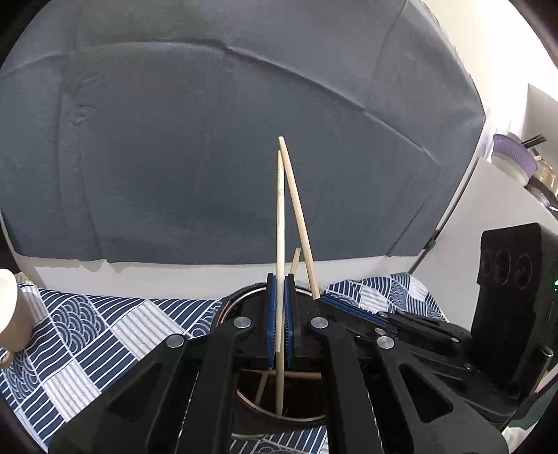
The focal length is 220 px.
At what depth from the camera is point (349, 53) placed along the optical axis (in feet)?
0.670

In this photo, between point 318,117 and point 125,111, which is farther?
point 318,117

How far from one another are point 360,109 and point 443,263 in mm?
733

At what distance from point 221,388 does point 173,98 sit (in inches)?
9.57

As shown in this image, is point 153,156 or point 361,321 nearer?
point 361,321

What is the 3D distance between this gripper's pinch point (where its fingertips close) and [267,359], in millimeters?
66

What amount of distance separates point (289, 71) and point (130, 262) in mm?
354

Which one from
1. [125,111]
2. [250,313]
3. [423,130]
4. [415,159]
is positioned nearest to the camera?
[250,313]

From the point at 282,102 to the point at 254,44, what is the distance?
0.080 metres

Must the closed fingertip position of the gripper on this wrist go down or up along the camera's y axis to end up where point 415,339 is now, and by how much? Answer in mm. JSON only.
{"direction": "down", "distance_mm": 42}

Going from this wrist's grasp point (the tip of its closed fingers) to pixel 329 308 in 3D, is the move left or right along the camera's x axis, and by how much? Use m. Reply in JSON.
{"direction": "right", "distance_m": 0.032}

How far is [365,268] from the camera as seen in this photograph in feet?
1.857

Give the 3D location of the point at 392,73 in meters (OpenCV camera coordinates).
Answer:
(0.182, -0.242, 0.238)

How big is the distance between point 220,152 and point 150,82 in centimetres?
12.1

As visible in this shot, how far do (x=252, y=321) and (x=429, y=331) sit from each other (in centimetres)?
12.0

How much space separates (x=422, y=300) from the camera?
1.555ft

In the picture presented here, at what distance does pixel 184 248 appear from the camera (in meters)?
0.305

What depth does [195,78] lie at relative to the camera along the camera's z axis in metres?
0.173

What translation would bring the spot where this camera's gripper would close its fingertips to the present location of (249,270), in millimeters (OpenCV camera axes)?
(-51, 44, 255)

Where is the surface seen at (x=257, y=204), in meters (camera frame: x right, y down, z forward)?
(-0.030, -0.033, 0.307)

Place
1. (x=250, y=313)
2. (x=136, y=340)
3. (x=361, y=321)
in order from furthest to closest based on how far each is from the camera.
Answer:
(x=136, y=340)
(x=361, y=321)
(x=250, y=313)

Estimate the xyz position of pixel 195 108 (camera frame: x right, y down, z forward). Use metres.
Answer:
(-0.089, -0.128, 0.195)

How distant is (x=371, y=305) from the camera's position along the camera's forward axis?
0.398 metres

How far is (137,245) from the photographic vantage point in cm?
26.8

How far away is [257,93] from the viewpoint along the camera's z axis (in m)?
0.209

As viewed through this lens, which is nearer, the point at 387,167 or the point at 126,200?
the point at 126,200

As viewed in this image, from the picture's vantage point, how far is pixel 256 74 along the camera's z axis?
193mm
